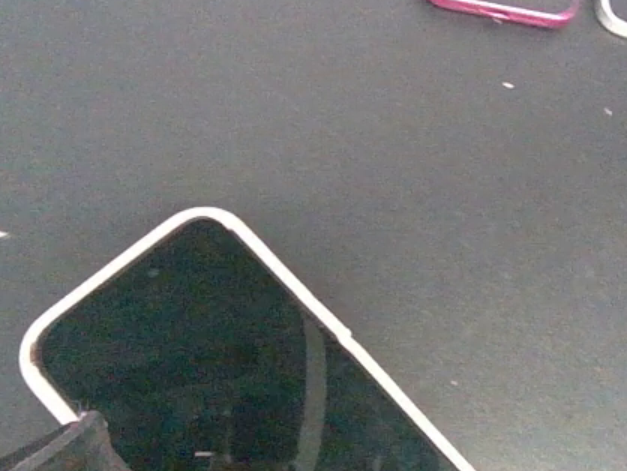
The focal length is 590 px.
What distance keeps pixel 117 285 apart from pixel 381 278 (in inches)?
3.37

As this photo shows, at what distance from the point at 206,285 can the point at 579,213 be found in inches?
5.72

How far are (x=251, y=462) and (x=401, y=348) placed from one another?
0.200 feet

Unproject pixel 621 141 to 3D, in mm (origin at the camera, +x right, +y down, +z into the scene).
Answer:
(131, -40, 238)

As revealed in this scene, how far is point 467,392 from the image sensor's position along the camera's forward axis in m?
0.197

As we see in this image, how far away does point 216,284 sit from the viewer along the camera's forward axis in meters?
0.191

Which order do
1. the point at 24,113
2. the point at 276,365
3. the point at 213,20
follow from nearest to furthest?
the point at 276,365 < the point at 24,113 < the point at 213,20

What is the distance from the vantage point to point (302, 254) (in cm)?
20.6

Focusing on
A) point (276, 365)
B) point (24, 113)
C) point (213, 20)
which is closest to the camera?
point (276, 365)

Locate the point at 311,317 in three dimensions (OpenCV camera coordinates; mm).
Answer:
(0, 26, 190)

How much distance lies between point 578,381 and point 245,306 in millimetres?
121

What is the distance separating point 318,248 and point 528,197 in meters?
0.086

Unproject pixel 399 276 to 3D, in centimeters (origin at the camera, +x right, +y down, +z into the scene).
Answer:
(3.1, 1.5, 20.7)

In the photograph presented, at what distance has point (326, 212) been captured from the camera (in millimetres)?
212

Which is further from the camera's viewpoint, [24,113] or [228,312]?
[24,113]

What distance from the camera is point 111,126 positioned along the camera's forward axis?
213 mm

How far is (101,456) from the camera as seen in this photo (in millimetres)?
95

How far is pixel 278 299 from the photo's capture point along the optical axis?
19.1 cm

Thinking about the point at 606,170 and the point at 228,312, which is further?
the point at 606,170

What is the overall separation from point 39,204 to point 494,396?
0.538 ft

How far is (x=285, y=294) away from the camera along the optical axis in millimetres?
191

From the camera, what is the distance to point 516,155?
0.752ft

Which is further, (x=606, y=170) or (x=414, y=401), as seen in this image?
(x=606, y=170)
